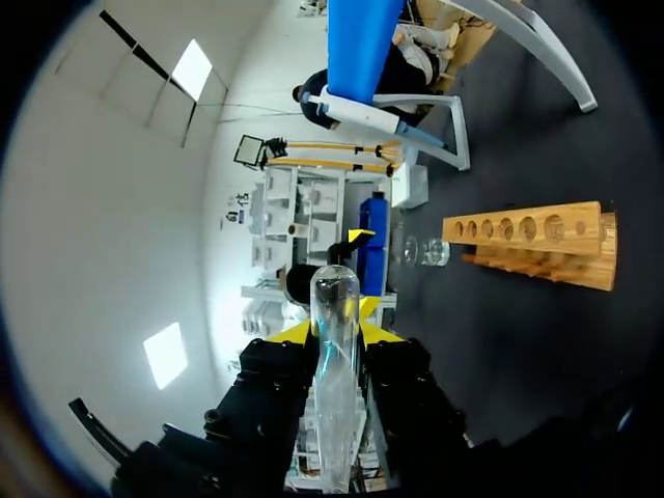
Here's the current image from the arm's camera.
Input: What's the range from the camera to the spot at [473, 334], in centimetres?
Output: 29.5 cm.
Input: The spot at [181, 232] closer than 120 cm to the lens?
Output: no
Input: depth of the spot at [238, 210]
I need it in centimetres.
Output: The camera is 237.3 cm from the spot at [238, 210].
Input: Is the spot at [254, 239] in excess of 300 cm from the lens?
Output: no
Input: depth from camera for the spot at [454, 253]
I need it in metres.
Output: Depth: 0.393 m.
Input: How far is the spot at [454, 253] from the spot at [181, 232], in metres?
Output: About 2.489 m apart.
